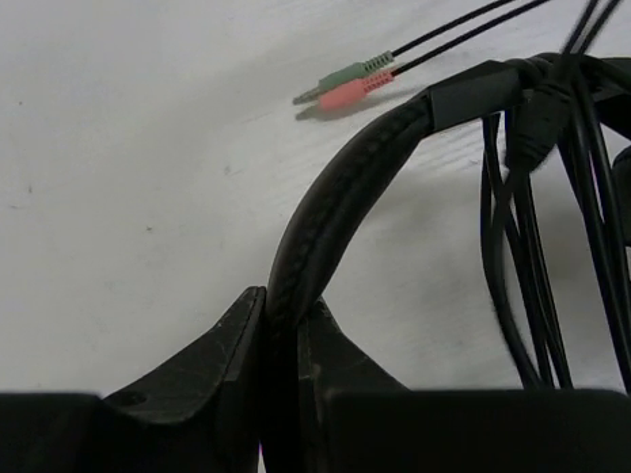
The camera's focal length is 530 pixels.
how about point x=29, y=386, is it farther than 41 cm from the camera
No.

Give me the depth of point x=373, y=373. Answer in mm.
Estimated at 88 mm.

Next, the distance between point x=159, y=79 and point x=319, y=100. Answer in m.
It comes to 0.07 m.

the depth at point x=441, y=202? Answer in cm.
It's roughly 23 cm from the lens.

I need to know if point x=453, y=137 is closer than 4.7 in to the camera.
No.

